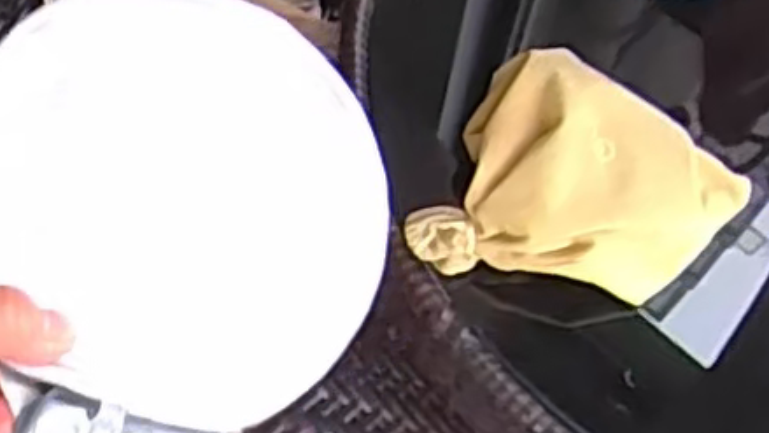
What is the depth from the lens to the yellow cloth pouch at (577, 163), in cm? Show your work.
Edges: (465, 125), (687, 268)
Physical span across the line of sight ≈ 13.6 cm
Span in the image = sqrt((687 - 465)^2 + (268 - 125)^2) = 264 px
Focal length ≈ 1060 px
Distance from the camera = focal length * physical span / span in the image = 1060 * 13.6 / 264 = 54.6 cm
